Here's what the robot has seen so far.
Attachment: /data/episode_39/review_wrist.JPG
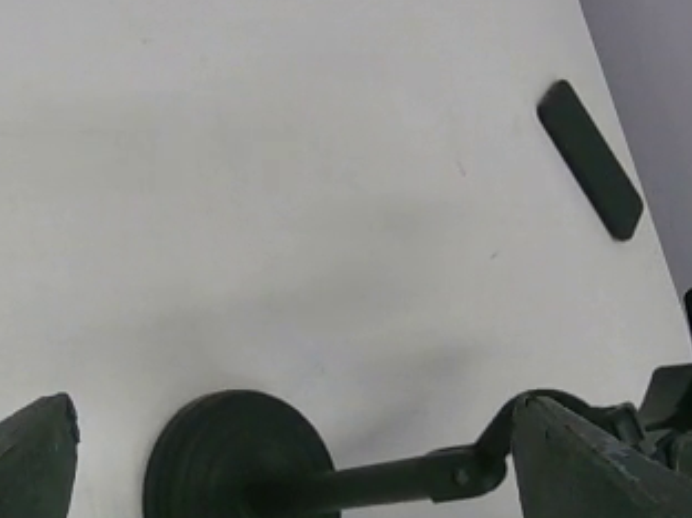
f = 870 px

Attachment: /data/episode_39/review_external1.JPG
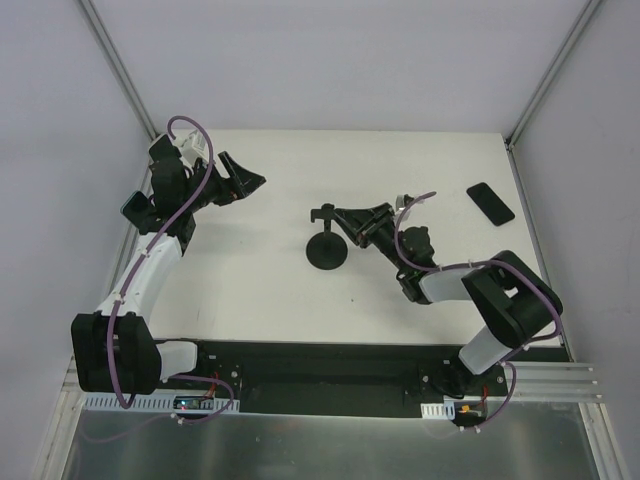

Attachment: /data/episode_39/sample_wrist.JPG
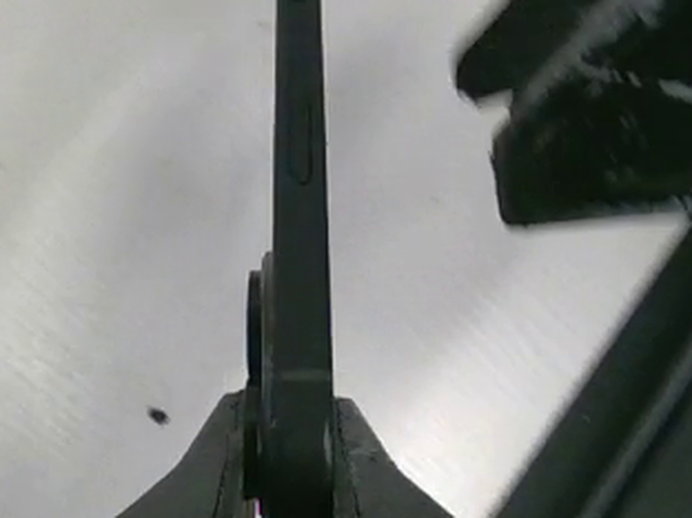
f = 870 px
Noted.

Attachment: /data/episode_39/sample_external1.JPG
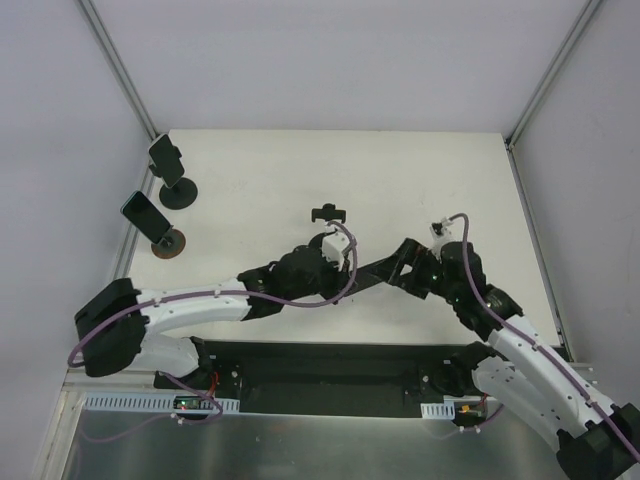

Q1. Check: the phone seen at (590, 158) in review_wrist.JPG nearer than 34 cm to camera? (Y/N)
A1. N

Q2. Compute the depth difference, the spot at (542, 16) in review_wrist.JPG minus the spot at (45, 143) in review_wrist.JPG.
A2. Roughly 40.1 cm farther from the camera.

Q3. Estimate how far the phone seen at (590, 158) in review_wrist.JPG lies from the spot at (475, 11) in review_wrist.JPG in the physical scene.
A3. 16.7 cm

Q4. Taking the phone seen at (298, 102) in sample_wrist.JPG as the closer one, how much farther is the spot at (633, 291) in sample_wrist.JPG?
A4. Around 19.5 cm deeper.

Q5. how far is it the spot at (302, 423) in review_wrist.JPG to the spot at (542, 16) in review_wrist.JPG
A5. It comes to 50.9 cm.

